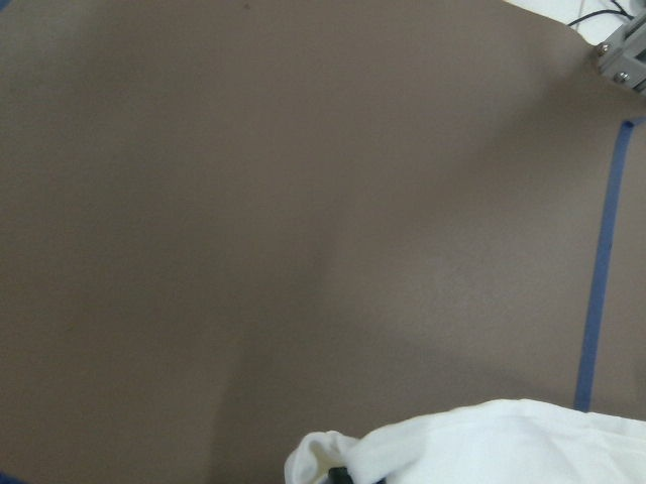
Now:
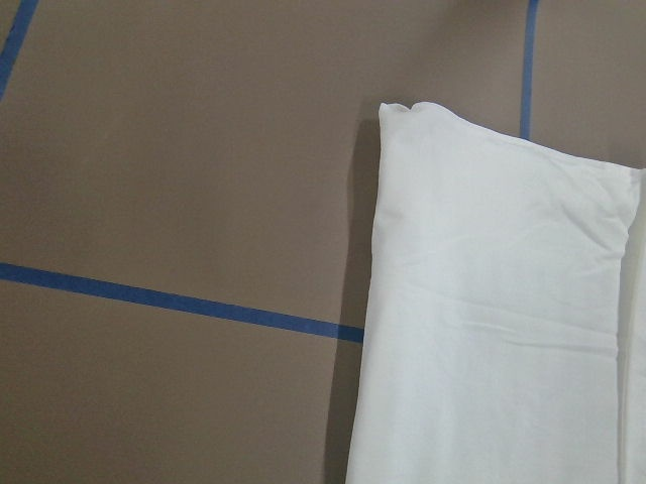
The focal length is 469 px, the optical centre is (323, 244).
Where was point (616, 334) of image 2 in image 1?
out of view
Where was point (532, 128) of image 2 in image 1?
[609, 300]
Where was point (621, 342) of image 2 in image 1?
out of view
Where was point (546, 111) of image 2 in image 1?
[632, 279]
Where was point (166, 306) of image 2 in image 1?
out of view
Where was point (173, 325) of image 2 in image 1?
out of view
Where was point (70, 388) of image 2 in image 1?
out of view
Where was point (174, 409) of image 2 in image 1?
out of view
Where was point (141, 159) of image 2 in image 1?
[37, 255]
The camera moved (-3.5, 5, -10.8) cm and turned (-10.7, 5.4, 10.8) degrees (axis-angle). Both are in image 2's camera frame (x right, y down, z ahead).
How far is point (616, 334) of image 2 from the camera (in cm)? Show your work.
Match in image 1: out of view, so can't triangulate
Estimated depth ≈ 38.4 cm
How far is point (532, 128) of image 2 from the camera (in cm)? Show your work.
Match in image 1: (609, 300)
Lens distortion: small
With the camera's turn undone = (609, 300) rotated by (10.7, -5.4, -10.8) degrees = (550, 164)
Shift in y = 164 - 128 = 36 px
Pixels from centre = 164 - 244 = -80 px
Depth = (focal length * move down - pixels from centre * move ahead) / shift = (469 * 5 - (-80) * (-10.8)) / 36 = (2345 - 864) / 36 = 1481 / 36 = 41.1 cm
